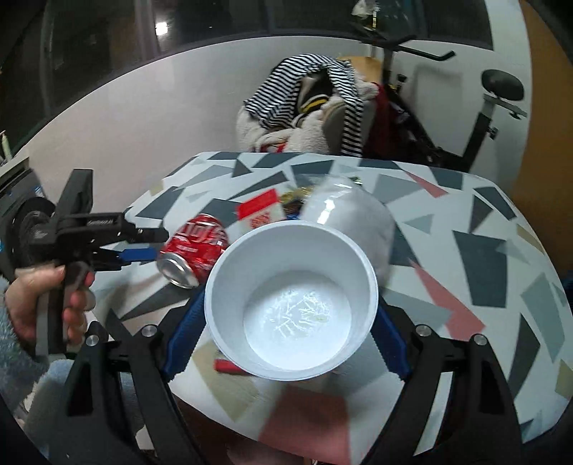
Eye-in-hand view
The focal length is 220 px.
As far as I can tell, the spot at pixel (301, 79) is 711 millimetres from the camera.
The estimated distance from the spot at pixel (219, 343) to the spot at pixel (185, 259) is 175 millimetres.
The distance of the spot at pixel (182, 386) from the spot at pixel (195, 249) is about 167 millimetres.
Between the spot at pixel (182, 386) and the spot at pixel (185, 259), the one that comes first in depth is the spot at pixel (182, 386).
Taking depth into account, the spot at pixel (267, 211) and the spot at pixel (466, 186) are 458 millimetres apart.
Between the spot at pixel (267, 211) and the spot at pixel (466, 186), the one that comes first in depth is the spot at pixel (267, 211).
Of the spot at pixel (219, 343) and the spot at pixel (195, 249), the more distant from the viewpoint is the spot at pixel (195, 249).
